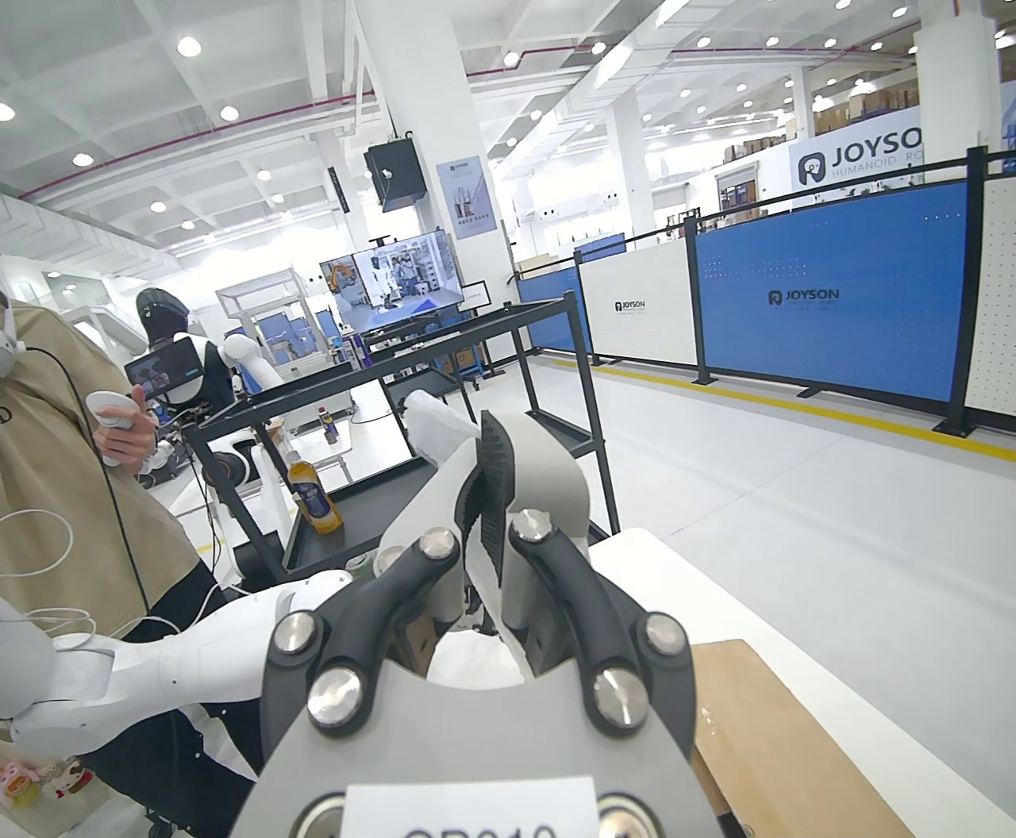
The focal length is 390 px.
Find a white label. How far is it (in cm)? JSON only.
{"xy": [527, 807], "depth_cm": 5.2}
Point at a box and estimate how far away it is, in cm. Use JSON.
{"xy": [774, 766], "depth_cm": 28.5}
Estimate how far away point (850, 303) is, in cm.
179.9
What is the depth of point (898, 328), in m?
1.668
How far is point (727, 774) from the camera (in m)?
0.287
